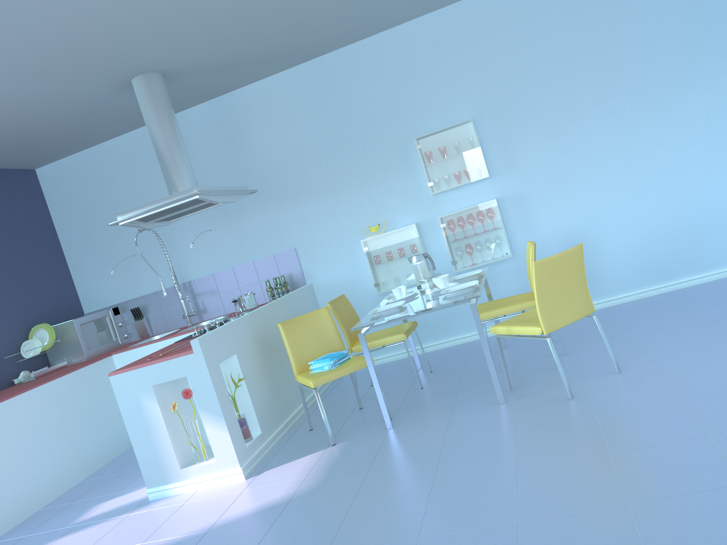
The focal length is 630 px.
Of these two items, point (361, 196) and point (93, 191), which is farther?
point (93, 191)

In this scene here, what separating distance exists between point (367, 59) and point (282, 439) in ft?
9.56

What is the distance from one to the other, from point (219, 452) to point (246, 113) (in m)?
2.89

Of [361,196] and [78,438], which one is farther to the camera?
[361,196]

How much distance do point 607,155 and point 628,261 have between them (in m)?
0.79

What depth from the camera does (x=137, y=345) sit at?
501 centimetres

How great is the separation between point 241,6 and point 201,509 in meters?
2.72

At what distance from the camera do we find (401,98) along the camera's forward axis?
192 inches

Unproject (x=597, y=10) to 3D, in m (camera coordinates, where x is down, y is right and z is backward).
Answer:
(-1.86, 1.66, -4.47)

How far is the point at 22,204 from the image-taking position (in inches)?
214

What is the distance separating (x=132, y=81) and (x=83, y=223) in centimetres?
195

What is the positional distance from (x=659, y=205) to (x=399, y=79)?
2137mm

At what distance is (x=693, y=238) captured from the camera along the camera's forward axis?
453 cm

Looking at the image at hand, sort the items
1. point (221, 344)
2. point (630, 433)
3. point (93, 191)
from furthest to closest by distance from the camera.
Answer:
point (93, 191)
point (221, 344)
point (630, 433)

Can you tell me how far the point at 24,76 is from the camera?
3592 mm

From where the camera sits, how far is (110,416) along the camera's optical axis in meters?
4.86

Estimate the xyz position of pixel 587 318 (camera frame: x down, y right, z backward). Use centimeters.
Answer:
(34, 162, -454)

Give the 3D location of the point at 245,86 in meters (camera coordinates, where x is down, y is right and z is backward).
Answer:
(-1.52, -0.97, -5.14)

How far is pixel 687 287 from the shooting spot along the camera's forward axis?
4.54 metres

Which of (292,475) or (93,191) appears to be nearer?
(292,475)

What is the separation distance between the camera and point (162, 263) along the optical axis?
5.53 m

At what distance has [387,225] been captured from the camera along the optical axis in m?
5.03

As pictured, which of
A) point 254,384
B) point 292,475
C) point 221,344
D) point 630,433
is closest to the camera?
point 630,433
